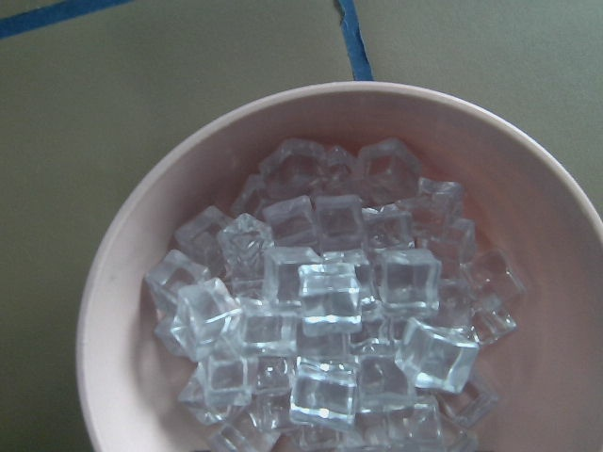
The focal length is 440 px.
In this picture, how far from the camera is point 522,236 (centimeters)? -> 19.5 cm
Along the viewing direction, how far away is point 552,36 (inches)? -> 9.7 in
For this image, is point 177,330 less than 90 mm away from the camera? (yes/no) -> no
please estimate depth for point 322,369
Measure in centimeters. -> 18.6 cm
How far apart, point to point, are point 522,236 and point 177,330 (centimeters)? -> 15.8 cm
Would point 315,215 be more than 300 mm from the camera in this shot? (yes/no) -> no
